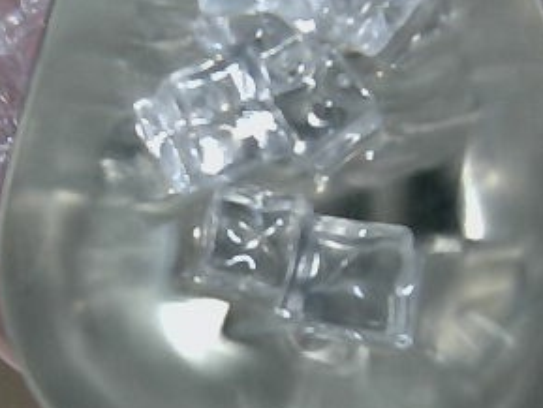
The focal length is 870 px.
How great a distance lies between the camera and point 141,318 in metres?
0.152

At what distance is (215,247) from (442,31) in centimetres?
6.2

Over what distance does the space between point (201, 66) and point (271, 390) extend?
0.217 feet

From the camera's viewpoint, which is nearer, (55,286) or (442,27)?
(55,286)

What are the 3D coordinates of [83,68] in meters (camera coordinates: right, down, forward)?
(-0.036, -0.025, 0.166)

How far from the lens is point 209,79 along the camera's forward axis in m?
0.173

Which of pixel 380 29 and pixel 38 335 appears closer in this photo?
pixel 38 335

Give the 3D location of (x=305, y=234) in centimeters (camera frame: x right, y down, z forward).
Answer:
(0.6, 0.6, 16.4)

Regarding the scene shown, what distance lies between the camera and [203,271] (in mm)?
160

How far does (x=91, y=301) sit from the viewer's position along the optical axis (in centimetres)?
15.0

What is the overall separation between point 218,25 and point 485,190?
0.198 feet

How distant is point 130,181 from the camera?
16.5 centimetres

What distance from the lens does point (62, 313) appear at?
0.482 ft

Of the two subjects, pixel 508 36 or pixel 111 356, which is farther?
pixel 508 36

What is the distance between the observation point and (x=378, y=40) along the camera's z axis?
0.175 metres

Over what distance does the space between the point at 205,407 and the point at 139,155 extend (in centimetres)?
5.2

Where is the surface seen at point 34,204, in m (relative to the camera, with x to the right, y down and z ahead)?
(-0.042, 0.000, 0.151)

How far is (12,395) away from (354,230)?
0.168 metres

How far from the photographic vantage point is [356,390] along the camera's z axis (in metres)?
0.145

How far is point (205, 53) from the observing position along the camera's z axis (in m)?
0.174

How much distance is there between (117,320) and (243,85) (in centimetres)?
5.4
